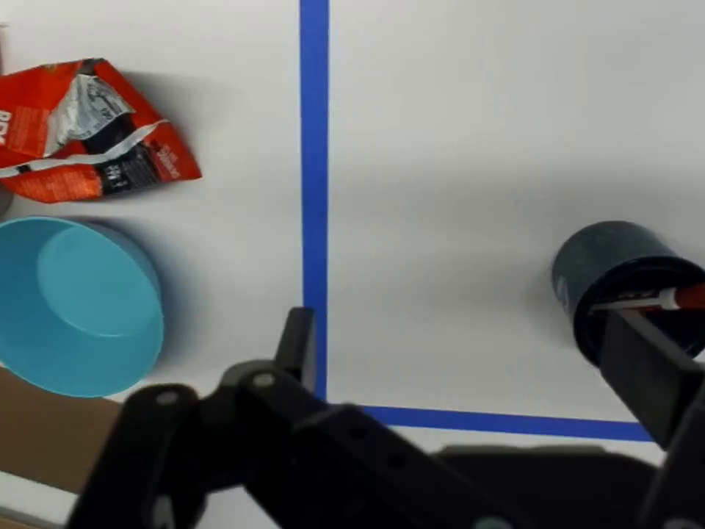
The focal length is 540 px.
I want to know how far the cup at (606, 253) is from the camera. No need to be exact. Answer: The depth is 412 mm.
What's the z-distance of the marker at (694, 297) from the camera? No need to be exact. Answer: It's about 386 mm away.
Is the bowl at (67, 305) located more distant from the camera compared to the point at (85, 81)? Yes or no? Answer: yes
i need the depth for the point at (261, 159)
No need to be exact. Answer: About 466 mm from the camera.
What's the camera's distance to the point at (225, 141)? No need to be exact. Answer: It's about 462 mm away.
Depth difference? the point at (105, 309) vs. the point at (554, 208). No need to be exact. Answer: The point at (105, 309) is 75 mm farther back.
